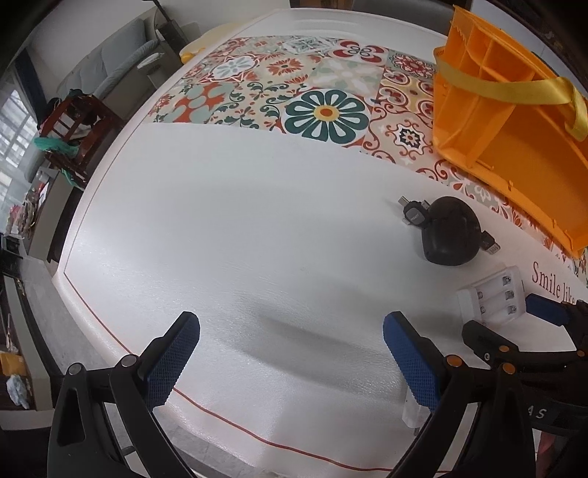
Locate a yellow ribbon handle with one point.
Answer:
[507, 88]

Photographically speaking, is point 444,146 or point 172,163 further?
point 172,163

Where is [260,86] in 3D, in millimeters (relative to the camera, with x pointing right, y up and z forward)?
(-41, 215, 238)

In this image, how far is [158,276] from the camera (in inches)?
7.18

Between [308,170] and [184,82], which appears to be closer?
[308,170]

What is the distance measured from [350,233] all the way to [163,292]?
16.8 centimetres

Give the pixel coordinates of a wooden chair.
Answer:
(74, 129)

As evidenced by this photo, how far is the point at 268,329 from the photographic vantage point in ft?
0.520

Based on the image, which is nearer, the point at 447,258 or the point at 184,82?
the point at 447,258

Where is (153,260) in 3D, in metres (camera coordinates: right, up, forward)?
(-0.132, -0.010, 0.187)

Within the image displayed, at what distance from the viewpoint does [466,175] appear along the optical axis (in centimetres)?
17.1

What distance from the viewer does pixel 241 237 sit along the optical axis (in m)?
0.181

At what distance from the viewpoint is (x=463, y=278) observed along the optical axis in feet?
0.483

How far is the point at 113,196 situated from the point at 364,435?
37.3cm

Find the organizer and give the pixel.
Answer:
(507,121)

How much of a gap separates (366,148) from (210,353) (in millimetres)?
226

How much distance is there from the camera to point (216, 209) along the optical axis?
0.192 meters

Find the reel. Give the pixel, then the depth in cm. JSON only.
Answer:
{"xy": [450, 232], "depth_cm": 13.6}

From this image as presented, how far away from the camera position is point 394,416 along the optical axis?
0.126 metres

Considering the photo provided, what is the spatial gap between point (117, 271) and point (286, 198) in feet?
0.647

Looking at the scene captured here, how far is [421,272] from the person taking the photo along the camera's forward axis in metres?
0.154
